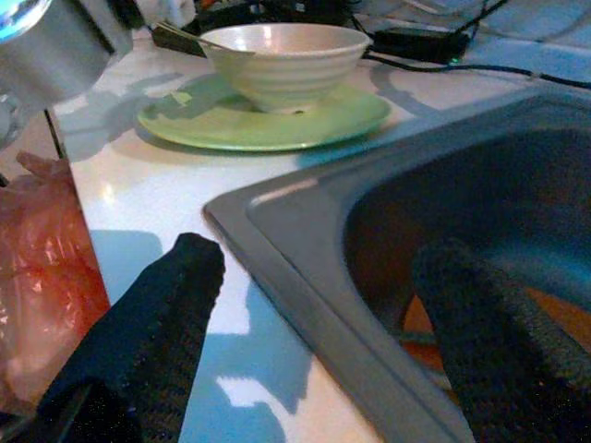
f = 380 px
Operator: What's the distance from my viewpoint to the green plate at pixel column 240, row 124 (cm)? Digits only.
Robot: 34.4
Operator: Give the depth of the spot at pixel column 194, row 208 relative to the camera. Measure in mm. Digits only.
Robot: 246
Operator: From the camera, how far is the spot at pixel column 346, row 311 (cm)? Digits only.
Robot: 17.1
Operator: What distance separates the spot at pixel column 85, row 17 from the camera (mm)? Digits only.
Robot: 199
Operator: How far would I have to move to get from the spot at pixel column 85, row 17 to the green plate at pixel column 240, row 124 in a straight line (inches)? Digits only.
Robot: 6.3
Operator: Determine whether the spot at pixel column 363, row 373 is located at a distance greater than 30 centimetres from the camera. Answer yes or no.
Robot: no
